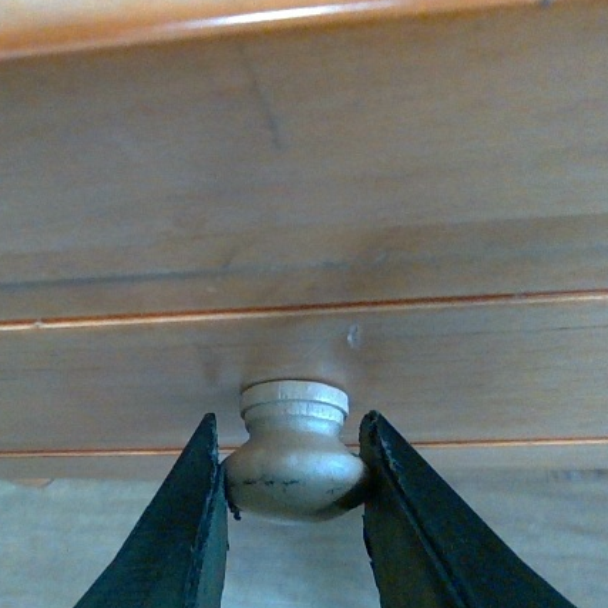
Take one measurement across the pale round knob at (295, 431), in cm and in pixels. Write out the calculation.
True span: about 2.1 cm
Edges: (295, 380), (295, 519)
Span in pixels = 519 - 380 = 139 px
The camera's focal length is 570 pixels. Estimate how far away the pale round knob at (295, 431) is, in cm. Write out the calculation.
Depth = focal length * true span / span in pixels = 570 * 2.1 / 139 = 8.6 cm
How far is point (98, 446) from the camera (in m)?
0.13
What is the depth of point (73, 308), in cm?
7.4
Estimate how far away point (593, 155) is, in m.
0.05
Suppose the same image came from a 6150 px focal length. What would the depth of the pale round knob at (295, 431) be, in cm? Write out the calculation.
Depth = focal length * true span / span in pixels = 6150 * 2.1 / 139 = 92.9 cm
